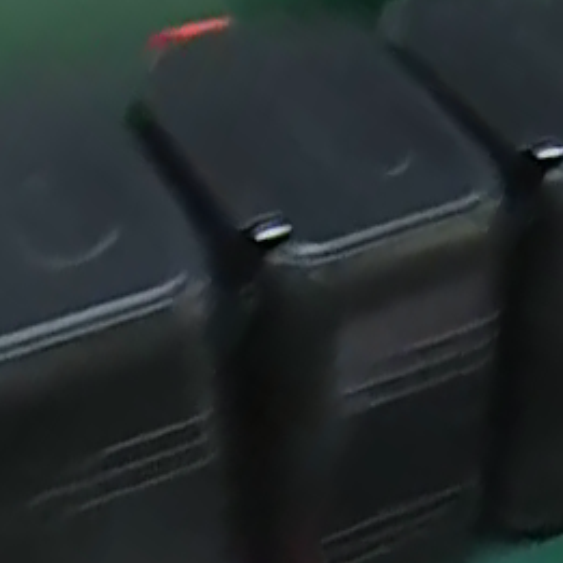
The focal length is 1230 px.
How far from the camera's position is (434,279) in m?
0.309

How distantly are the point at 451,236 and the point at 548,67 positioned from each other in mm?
101

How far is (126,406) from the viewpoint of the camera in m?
0.288

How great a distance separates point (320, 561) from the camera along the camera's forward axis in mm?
363

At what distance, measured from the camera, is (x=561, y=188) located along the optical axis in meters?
0.320

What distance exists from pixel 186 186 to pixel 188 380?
5.2 cm

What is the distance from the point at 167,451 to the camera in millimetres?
303

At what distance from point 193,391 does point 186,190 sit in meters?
0.051

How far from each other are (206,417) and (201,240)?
4.3 cm

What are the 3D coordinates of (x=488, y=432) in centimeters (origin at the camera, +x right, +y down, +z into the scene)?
(6.1, 4.4, 35.6)

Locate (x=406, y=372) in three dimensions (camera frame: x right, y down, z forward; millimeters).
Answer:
(32, 23, 317)

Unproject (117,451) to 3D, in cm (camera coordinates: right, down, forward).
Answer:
(-3.9, 4.1, 29.6)

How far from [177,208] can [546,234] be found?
9.8cm

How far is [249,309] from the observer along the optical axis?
0.301 meters

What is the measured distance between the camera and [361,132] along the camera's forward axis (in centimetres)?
35.7

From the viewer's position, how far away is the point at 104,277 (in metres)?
0.278

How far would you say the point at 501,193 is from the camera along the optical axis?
1.029 feet
